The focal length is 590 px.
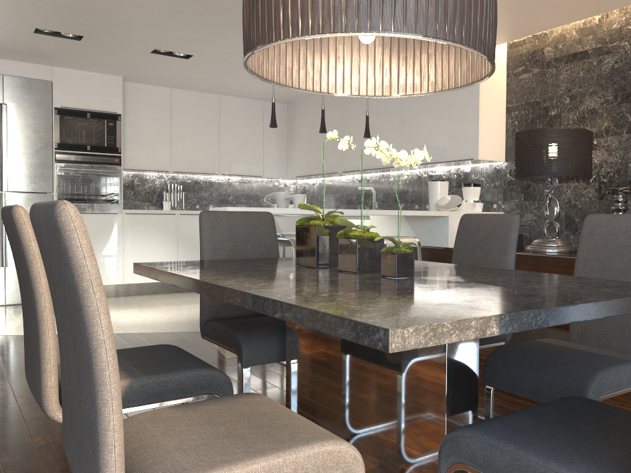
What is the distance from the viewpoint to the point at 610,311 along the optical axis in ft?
4.17

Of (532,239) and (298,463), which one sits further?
(532,239)

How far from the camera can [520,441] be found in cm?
115

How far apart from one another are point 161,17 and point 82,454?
172 inches

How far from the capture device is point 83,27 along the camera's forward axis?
517 centimetres

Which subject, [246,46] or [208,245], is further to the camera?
[208,245]

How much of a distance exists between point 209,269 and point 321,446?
0.99 metres

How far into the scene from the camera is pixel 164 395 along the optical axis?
5.71ft

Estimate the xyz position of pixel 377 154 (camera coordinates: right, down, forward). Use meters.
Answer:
(0.21, -0.28, 2.00)

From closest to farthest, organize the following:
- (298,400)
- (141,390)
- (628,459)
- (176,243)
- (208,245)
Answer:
1. (628,459)
2. (141,390)
3. (298,400)
4. (208,245)
5. (176,243)

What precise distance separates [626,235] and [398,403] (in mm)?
1085

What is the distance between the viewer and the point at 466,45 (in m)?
1.58

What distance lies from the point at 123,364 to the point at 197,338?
283cm

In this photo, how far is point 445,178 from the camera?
5.97 m

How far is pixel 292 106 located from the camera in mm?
8114

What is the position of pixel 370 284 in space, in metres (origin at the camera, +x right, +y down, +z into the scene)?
(0.15, 0.13, 1.58)

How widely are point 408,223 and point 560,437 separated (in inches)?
170

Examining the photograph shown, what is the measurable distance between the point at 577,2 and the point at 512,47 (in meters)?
1.19

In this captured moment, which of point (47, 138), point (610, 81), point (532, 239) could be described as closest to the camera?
point (610, 81)

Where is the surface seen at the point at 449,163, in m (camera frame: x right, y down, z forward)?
(1.29, -0.70, 5.56)

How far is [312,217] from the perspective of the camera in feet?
6.96

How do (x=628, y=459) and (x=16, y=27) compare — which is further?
(x=16, y=27)

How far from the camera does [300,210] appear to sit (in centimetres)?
424
